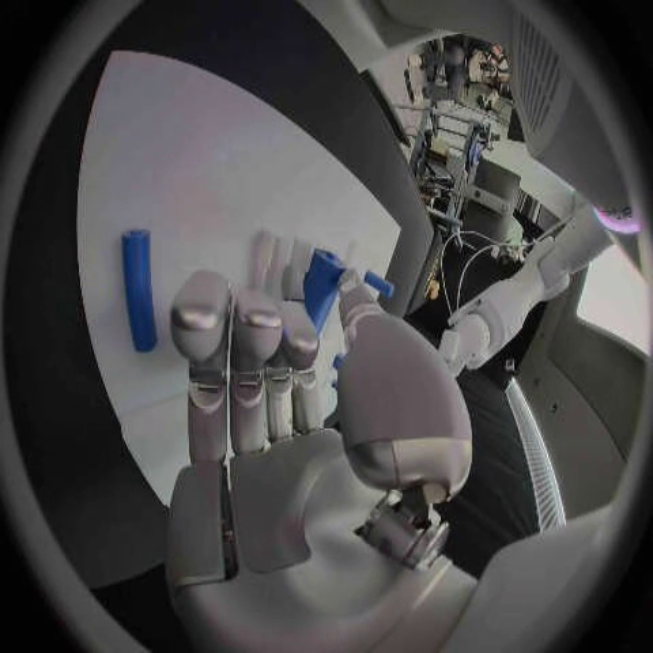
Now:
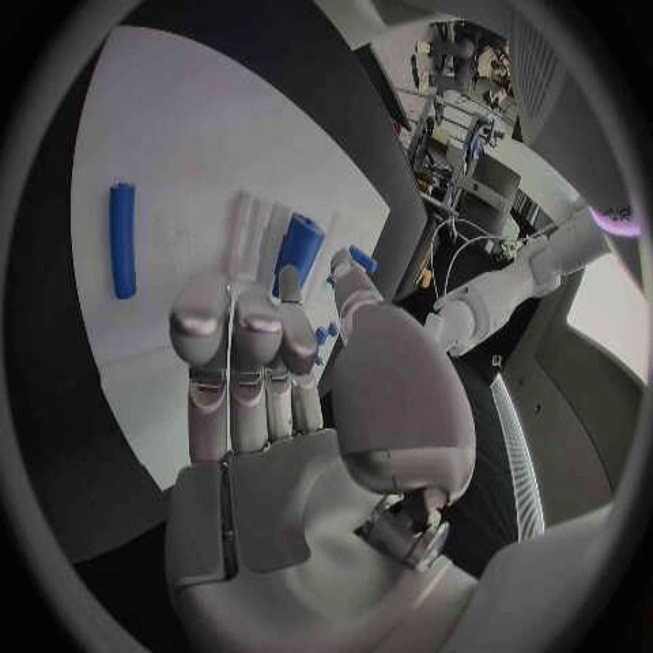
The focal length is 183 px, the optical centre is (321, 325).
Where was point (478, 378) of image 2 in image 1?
[492, 384]
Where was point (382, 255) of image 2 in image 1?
[395, 275]
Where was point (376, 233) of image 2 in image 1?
[388, 254]
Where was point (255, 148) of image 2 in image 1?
[272, 184]
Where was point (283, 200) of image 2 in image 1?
[303, 236]
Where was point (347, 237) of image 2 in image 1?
[363, 264]
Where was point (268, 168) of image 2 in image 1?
[286, 203]
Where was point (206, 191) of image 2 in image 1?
[223, 232]
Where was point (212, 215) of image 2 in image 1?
[231, 257]
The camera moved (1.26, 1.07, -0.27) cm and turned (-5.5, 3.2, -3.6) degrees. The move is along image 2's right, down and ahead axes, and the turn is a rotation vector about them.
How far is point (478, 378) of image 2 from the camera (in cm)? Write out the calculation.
Same point in image 1: (492, 384)
Lens distortion: too large to triangulate
Depth ≈ 217.4 cm
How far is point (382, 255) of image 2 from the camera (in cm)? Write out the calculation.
Same point in image 1: (395, 275)
Lens distortion: too large to triangulate
Depth ≈ 38.5 cm
